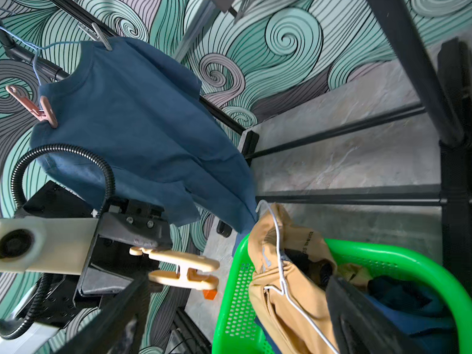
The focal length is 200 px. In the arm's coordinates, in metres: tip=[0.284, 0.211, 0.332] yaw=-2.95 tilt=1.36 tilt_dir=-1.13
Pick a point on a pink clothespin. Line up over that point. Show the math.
Pink clothespin: pixel (45, 114)
Spot straight below the gripper: (439, 353)
Error right in the image ≈ -0.247 m
Error up in the image ≈ 0.251 m
Image right, in the arm's axes = (cos(yaw), sin(yaw)) = (cos(-2.95), sin(-2.95)) = (-0.982, -0.190)
Image up, in the arm's axes = (-sin(yaw), cos(yaw)) = (0.190, -0.982)
Move = error right × image right + error up × image up = -0.247 × (-0.982, -0.190) + 0.251 × (0.190, -0.982) = (0.290, -0.200) m
New position = tip + move = (0.284, 0.211) + (0.290, -0.200) = (0.574, 0.011) m
Length of the move = √(0.290² + (-0.200)²) = 0.352 m
Lined up to begin with (within 0.02 m)? 0.352 ≥ 0.02, so no
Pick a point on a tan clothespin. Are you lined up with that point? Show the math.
Tan clothespin: pixel (191, 263)
Spot straight below the gripper: (439, 353)
Error right in the image ≈ -0.059 m
Error up in the image ≈ 0.031 m
Image right, in the arm's axes = (cos(yaw), sin(yaw)) = (cos(-2.95), sin(-2.95)) = (-0.982, -0.190)
Image up, in the arm's axes = (-sin(yaw), cos(yaw)) = (0.190, -0.982)
Move = error right × image right + error up × image up = -0.059 × (-0.982, -0.190) + 0.031 × (0.190, -0.982) = (0.064, -0.019) m
New position = tip + move = (0.284, 0.211) + (0.064, -0.019) = (0.348, 0.192) m
Length of the move = √(0.064² + (-0.019)²) = 0.067 m
Lined up (within 0.02 m)? 0.067 ≥ 0.02, so no
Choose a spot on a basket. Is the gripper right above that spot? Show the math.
Basket: pixel (239, 337)
Spot straight below the gripper: (439, 353)
Error right in the image ≈ -0.316 m
Error up in the image ≈ 0.042 m
Image right, in the arm's axes = (cos(yaw), sin(yaw)) = (cos(-2.95), sin(-2.95)) = (-0.982, -0.190)
Image up, in the arm's axes = (-sin(yaw), cos(yaw)) = (0.190, -0.982)
Move = error right × image right + error up × image up = -0.316 × (-0.982, -0.190) + 0.042 × (0.190, -0.982) = (0.318, 0.019) m
New position = tip + move = (0.284, 0.211) + (0.318, 0.019) = (0.602, 0.230) m
Length of the move = √(0.318² + 0.019²) = 0.319 m
Lined up (within 0.02 m)? 0.319 ≥ 0.02, so no
